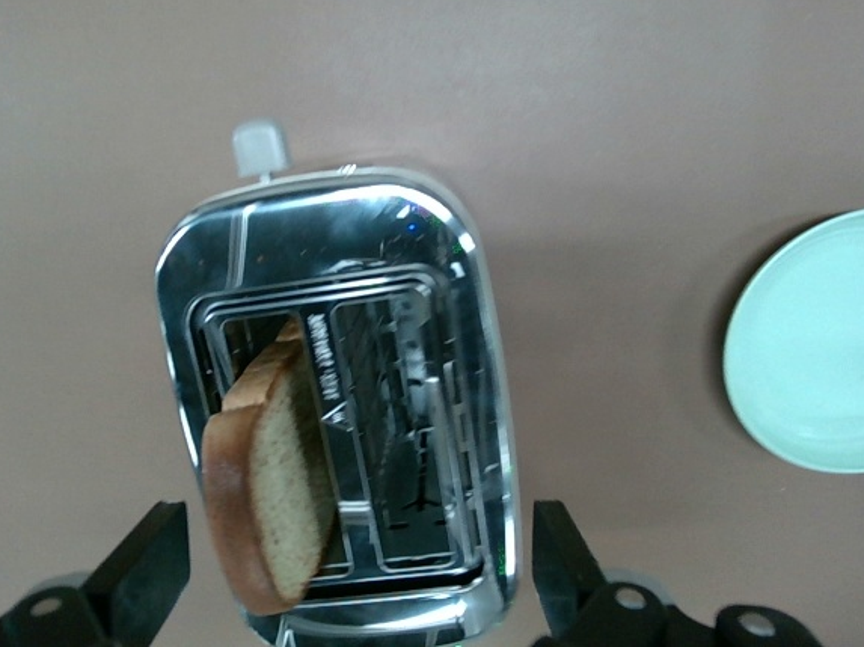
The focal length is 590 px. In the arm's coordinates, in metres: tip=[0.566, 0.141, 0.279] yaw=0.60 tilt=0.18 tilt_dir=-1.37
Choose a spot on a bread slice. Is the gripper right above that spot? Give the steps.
Bread slice: pixel (269, 496)
Spot straight below the gripper: (395, 359)
Gap right in the picture ~ -0.051 m
Gap up in the picture ~ -0.044 m
Picture right, in the arm's axes = (cos(yaw), sin(yaw)) = (cos(0.60), sin(0.60)) = (0.825, 0.565)
Picture up, in the arm's axes = (-sin(yaw), cos(yaw)) = (-0.565, 0.825)
Move = gap right * picture right + gap up * picture up = -0.051 * (0.825, 0.565) + (-0.044) * (-0.565, 0.825) = (-0.017, -0.065) m
Goal = tip + move = (0.566, 0.141) + (-0.017, -0.065) = (0.549, 0.076) m
Length of the move = sqrt((-0.017)**2 + (-0.065)**2) = 0.067 m
Lined up (within 0.02 m)? 0.067 >= 0.02, so no
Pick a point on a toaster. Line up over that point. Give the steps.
Toaster: pixel (362, 254)
Spot straight below the gripper: (395, 359)
Gap right in the picture ~ -0.012 m
Gap up in the picture ~ 0.054 m
Picture right, in the arm's axes = (cos(yaw), sin(yaw)) = (cos(0.60), sin(0.60)) = (0.825, 0.565)
Picture up, in the arm's axes = (-sin(yaw), cos(yaw)) = (-0.565, 0.825)
Move = gap right * picture right + gap up * picture up = -0.012 * (0.825, 0.565) + 0.054 * (-0.565, 0.825) = (-0.040, 0.038) m
Goal = tip + move = (0.566, 0.141) + (-0.040, 0.038) = (0.526, 0.179) m
Length of the move = sqrt((-0.040)**2 + 0.038**2) = 0.055 m
Lined up to begin with (within 0.02 m)? 0.055 >= 0.02, so no
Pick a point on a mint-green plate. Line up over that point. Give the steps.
Mint-green plate: pixel (802, 334)
Spot straight below the gripper: (395, 359)
Gap right in the picture ~ 0.289 m
Gap up in the picture ~ -0.044 m, ignoring height (the point only appears above the landing spot because of the viewpoint)
Picture right, in the arm's axes = (cos(yaw), sin(yaw)) = (cos(0.60), sin(0.60)) = (0.825, 0.565)
Picture up, in the arm's axes = (-sin(yaw), cos(yaw)) = (-0.565, 0.825)
Move = gap right * picture right + gap up * picture up = 0.289 * (0.825, 0.565) + (-0.044) * (-0.565, 0.825) = (0.263, 0.127) m
Goal = tip + move = (0.566, 0.141) + (0.263, 0.127) = (0.829, 0.268) m
Length of the move = sqrt(0.263**2 + 0.127**2) = 0.292 m
Lined up to begin with (within 0.02 m)? 0.292 >= 0.02, so no
